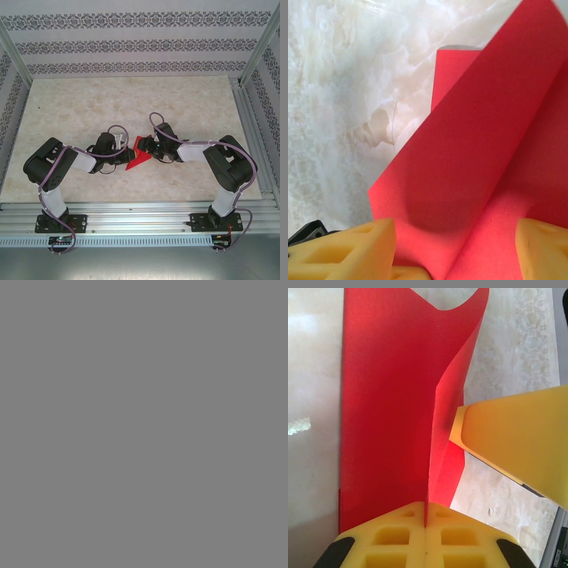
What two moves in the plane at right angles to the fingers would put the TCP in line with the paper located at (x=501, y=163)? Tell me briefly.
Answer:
17 mm right and 27 mm up in the tool frame.
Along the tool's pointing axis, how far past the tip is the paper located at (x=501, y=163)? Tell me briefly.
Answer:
About 7 mm along the axis.
